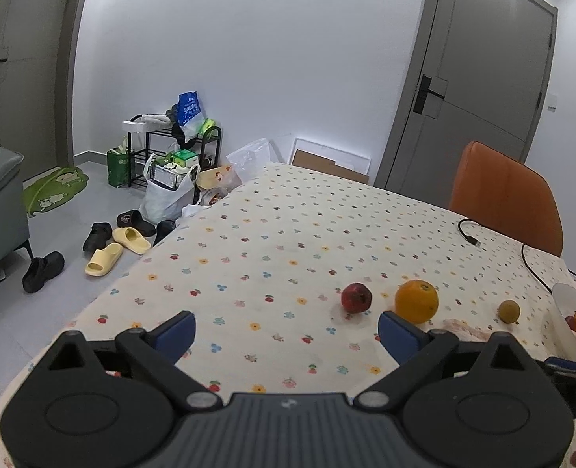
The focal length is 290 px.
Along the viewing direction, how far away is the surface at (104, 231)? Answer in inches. Roughly 51.7in.
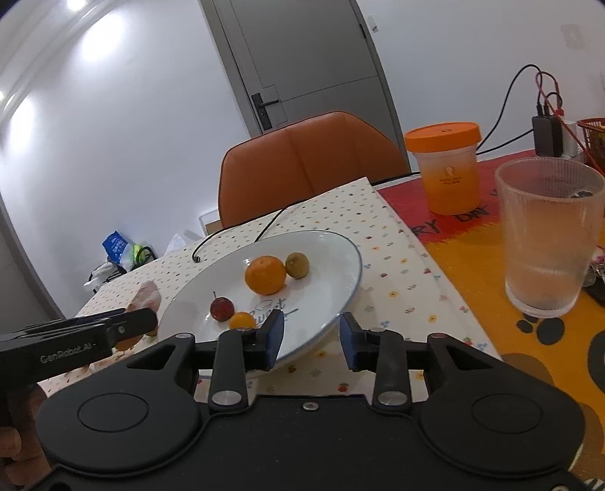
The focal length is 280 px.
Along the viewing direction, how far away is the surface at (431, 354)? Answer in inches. Roughly 3.1in.
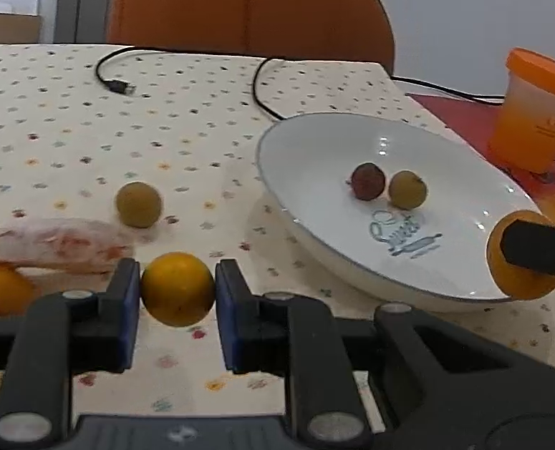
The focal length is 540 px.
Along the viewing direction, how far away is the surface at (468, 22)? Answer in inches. Roughly 45.5in.
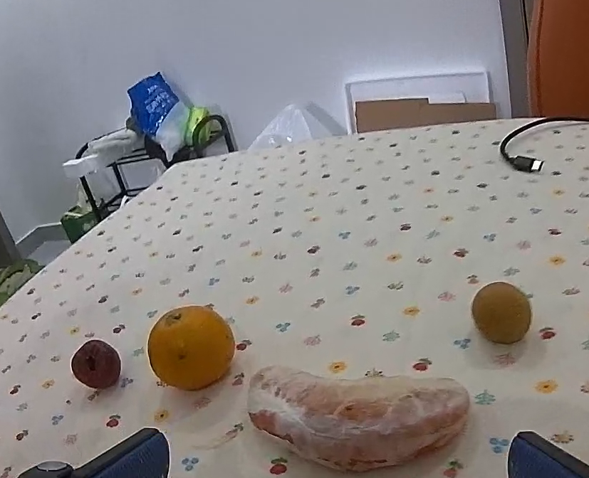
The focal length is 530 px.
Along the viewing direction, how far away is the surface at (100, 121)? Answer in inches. Roughly 85.0in.
